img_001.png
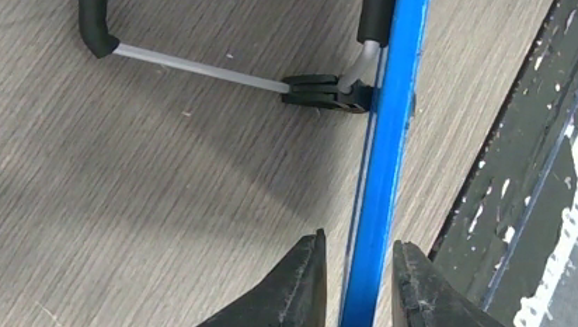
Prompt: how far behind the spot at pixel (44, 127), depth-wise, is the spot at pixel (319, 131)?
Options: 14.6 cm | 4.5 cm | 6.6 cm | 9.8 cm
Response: 6.6 cm

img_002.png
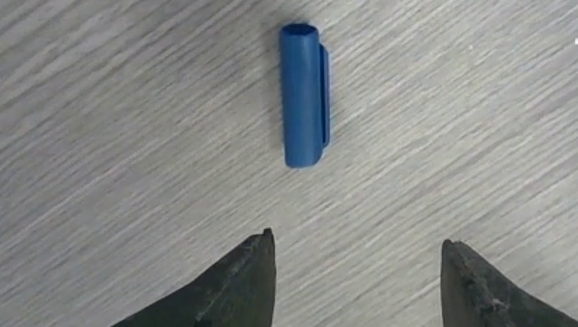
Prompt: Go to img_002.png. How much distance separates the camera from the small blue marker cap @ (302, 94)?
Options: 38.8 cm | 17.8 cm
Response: 17.8 cm

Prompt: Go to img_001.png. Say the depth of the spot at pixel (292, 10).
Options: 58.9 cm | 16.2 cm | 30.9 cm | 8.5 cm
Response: 30.9 cm

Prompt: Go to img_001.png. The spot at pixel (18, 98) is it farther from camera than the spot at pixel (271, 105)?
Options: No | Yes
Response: No

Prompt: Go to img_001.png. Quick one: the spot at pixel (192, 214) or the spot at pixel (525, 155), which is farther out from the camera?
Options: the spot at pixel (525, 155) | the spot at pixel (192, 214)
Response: the spot at pixel (525, 155)

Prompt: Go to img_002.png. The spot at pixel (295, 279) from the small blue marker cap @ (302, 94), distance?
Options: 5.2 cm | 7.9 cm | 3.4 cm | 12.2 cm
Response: 7.9 cm

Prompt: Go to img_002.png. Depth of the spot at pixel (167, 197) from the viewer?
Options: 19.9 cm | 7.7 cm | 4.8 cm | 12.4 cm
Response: 19.9 cm

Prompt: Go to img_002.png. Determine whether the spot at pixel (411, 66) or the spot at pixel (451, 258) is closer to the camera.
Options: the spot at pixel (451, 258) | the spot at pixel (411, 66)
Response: the spot at pixel (451, 258)

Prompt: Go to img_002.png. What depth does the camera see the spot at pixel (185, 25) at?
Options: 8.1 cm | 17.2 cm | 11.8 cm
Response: 17.2 cm

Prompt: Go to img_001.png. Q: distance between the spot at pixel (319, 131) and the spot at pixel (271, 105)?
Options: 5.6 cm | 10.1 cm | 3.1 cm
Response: 3.1 cm

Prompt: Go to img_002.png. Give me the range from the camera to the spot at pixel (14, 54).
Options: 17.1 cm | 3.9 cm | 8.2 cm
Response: 17.1 cm

